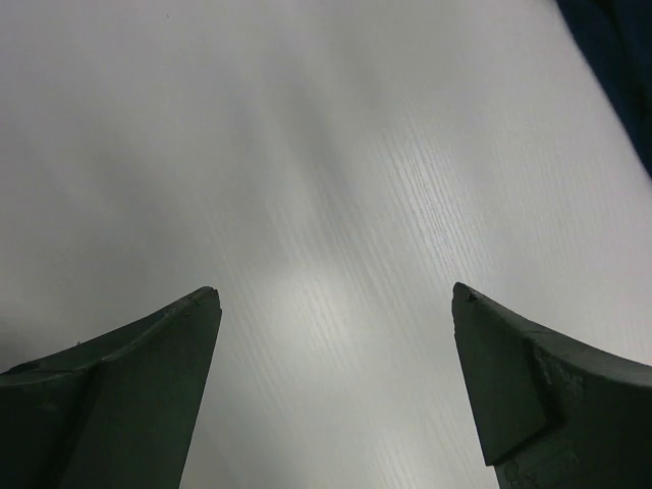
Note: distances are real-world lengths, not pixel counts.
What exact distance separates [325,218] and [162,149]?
98 millimetres

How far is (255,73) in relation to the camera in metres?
0.216

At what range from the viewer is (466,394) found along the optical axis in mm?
285

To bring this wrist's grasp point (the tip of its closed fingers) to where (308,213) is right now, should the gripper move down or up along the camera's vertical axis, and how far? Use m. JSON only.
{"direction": "up", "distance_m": 0.038}

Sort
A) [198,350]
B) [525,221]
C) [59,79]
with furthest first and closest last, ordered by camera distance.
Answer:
[525,221], [59,79], [198,350]

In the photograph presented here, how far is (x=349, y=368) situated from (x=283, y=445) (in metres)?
0.068

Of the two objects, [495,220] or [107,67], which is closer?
[107,67]

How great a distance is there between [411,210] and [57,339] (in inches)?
8.62

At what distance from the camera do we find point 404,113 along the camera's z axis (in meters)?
0.238

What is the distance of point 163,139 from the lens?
21.3cm

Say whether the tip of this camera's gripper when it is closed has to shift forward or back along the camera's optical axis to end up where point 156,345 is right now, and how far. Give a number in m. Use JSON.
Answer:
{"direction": "back", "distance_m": 0.051}

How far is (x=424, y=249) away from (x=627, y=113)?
17.1 cm

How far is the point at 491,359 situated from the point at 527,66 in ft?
0.705

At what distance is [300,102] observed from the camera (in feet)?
0.735

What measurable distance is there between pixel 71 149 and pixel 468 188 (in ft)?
0.751

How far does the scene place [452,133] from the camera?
24.7 centimetres

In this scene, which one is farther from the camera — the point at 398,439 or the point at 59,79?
the point at 398,439

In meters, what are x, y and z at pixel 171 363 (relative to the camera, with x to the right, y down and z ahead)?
(-0.043, 0.032, 0.107)

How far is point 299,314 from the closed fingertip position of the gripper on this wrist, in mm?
103

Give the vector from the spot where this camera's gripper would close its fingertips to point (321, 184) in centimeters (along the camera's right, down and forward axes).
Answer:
(-0.7, -5.5, 8.6)

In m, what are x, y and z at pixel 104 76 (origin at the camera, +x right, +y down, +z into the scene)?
(-0.116, -0.086, 0.202)

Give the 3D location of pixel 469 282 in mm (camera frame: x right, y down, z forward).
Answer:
(93, 25, 268)

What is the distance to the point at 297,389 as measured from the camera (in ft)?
0.843

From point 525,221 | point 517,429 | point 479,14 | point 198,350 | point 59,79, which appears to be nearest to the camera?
point 517,429

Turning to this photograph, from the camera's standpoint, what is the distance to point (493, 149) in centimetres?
25.4

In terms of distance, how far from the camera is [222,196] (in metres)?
0.225

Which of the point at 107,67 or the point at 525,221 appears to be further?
the point at 525,221
